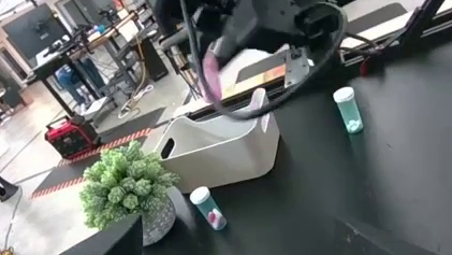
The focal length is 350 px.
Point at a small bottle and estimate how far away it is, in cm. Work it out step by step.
Pixel: (345, 95)
Opposite edges: (341, 88), (359, 132)
Apparent size = sqrt((359 - 341)**2 + (132 - 88)**2) = 48 px
True size ~ 6.7 cm
Distance = focal length * true size / apparent size = 350 * 6.7 / 48 = 48.9 cm
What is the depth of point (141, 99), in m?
4.094
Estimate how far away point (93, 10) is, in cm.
421.7
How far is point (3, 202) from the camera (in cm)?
369.9
